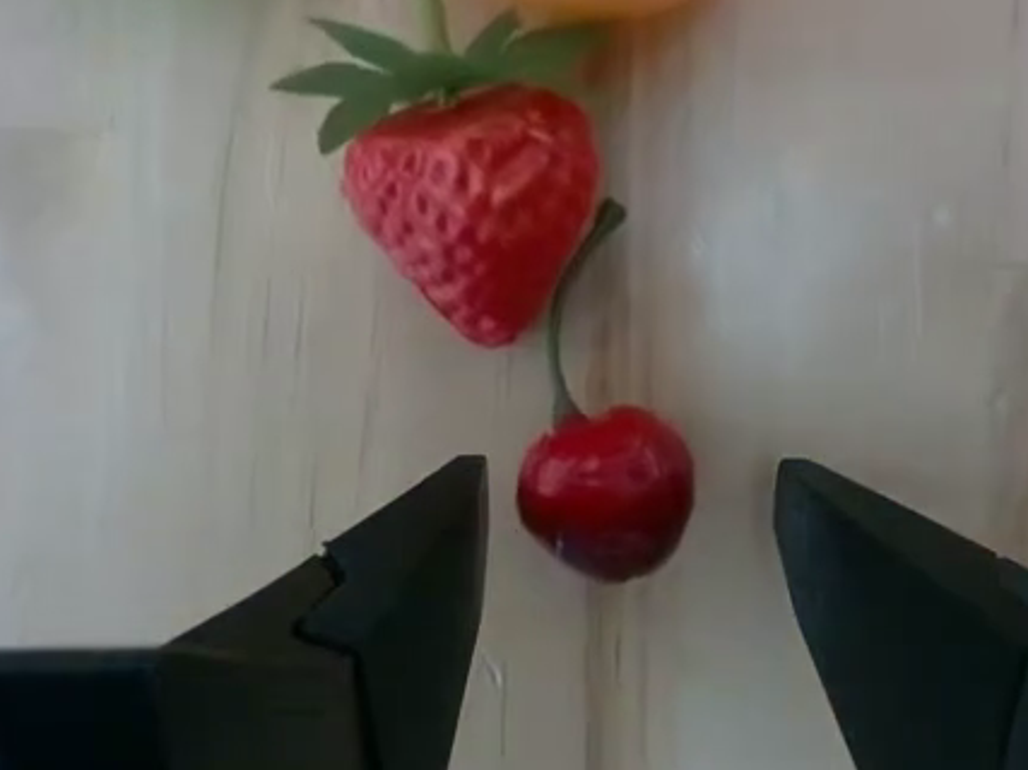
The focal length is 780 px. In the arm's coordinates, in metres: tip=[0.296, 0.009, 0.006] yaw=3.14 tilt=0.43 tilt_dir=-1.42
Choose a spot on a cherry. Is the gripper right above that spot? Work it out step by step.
Cherry: at (605, 492)
Spot straight below the gripper: (635, 490)
Gap right in the picture ≈ -0.003 m
Gap up in the picture ≈ 0.001 m
Picture right, in the arm's axes = (cos(yaw), sin(yaw)) = (cos(3.14), sin(3.14)) = (-1.000, 0.002)
Picture up, in the arm's axes = (-sin(yaw), cos(yaw)) = (-0.002, -1.000)
Move = gap right × picture right + gap up × picture up = -0.003 × (-1.000, 0.002) + 0.001 × (-0.002, -1.000) = (0.003, -0.001) m
Target = tip + move = (0.296, 0.009) + (0.003, -0.001) = (0.299, 0.008) m
Distance to move = √(0.003² + (-0.001)²) = 0.003 m
Lined up (within 0.02 m)? 0.003 < 0.02, so yes
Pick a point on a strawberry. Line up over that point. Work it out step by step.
Strawberry: at (473, 203)
Spot straight below the gripper: (635, 490)
Gap right in the picture ≈ -0.018 m
Gap up in the picture ≈ 0.034 m
Picture right, in the arm's axes = (cos(yaw), sin(yaw)) = (cos(3.14), sin(3.14)) = (-1.000, 0.002)
Picture up, in the arm's axes = (-sin(yaw), cos(yaw)) = (-0.002, -1.000)
Move = gap right × picture right + gap up × picture up = -0.018 × (-1.000, 0.002) + 0.034 × (-0.002, -1.000) = (0.018, -0.034) m
Target = tip + move = (0.296, 0.009) + (0.018, -0.034) = (0.314, -0.025) m
Distance to move = √(0.018² + (-0.034)²) = 0.038 m
Already lined up (within 0.02 m)? 0.038 ≥ 0.02, so no
